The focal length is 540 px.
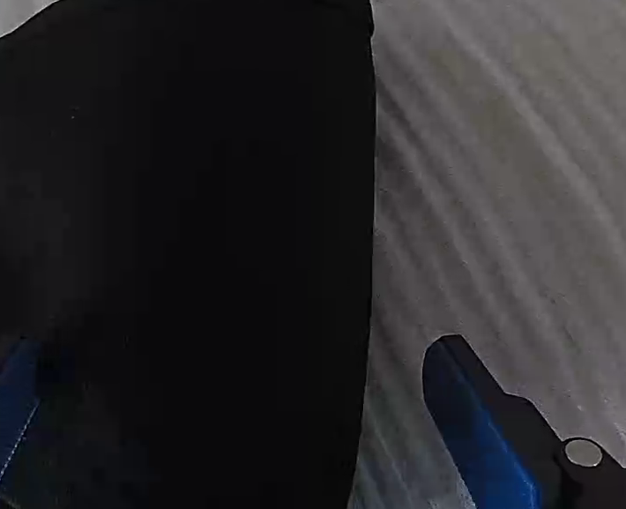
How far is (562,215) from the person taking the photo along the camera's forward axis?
0.128 m

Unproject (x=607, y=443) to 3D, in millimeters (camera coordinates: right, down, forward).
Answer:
(74, 48, 115)

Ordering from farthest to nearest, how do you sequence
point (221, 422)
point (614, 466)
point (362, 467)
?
point (362, 467), point (221, 422), point (614, 466)

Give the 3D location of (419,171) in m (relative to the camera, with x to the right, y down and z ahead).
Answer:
(0.029, -0.022, 0.146)

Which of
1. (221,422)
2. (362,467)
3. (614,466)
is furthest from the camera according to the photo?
(362,467)

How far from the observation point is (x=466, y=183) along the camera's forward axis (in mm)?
140

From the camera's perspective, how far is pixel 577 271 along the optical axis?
125 millimetres

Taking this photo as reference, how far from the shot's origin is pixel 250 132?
0.408 feet

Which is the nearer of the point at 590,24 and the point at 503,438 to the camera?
the point at 503,438

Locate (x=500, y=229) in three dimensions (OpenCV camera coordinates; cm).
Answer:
(4.9, -0.5, 13.4)

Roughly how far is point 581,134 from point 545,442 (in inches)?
3.27

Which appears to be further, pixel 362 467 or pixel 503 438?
pixel 362 467

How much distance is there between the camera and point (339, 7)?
0.131 meters

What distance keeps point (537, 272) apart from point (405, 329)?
37mm

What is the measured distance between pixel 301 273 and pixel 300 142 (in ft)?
0.100

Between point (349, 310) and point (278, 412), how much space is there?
29mm

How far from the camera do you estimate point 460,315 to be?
136 mm

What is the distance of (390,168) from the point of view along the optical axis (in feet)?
0.489

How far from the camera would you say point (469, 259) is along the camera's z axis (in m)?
0.137

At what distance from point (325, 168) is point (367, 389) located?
2.34 inches

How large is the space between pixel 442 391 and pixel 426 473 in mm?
38

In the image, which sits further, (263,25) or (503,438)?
(263,25)

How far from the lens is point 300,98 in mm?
126
